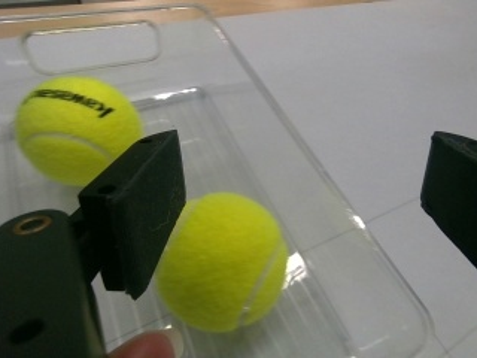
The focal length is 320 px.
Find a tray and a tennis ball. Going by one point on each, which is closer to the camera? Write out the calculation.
Tray: pixel (349, 312), depth ≈ 18.8 cm
Tennis ball: pixel (221, 270), depth ≈ 13.8 cm
Comparison: 13.8 < 18.8
Closer: tennis ball
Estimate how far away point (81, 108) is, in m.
0.171
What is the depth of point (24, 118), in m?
0.171
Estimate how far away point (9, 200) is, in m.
0.198
